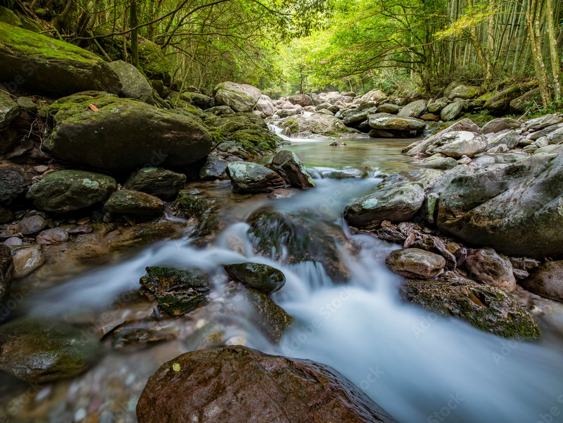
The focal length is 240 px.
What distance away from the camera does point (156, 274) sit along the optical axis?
8.83ft

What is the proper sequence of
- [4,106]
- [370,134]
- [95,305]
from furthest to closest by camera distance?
[370,134]
[4,106]
[95,305]

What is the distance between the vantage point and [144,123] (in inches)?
148

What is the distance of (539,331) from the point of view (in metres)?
2.39

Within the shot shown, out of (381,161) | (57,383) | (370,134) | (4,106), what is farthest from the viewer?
(370,134)

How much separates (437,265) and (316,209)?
78.8 inches

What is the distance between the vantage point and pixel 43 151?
354 cm

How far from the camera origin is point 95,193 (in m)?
3.59

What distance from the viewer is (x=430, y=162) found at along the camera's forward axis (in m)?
5.93

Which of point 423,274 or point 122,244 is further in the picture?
point 122,244

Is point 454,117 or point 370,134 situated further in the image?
point 370,134

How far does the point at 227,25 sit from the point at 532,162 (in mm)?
7596

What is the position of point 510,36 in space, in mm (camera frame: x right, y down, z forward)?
(9558, -7321, 10684)

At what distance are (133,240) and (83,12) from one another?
5.66 meters

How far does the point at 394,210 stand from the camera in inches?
142

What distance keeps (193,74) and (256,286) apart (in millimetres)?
15808

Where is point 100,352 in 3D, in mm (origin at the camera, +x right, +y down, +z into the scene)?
(-1576, 1220, 2001)

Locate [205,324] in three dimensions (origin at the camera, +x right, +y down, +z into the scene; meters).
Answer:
(-0.78, 1.15, 2.40)

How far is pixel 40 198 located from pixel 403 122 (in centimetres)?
1301

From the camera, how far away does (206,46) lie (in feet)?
28.4

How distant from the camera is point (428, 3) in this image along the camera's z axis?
1199 centimetres

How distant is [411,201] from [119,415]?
392cm

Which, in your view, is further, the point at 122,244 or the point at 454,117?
the point at 454,117
